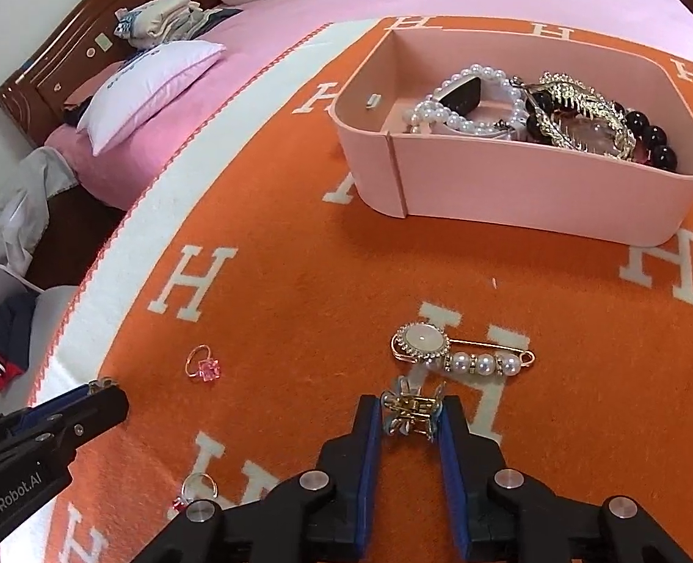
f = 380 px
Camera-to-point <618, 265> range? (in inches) 5.0
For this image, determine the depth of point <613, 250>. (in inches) 5.2
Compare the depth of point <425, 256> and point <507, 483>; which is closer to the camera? point <507, 483>
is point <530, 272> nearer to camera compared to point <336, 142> yep
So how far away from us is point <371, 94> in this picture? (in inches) 7.6
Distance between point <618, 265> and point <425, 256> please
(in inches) 3.4
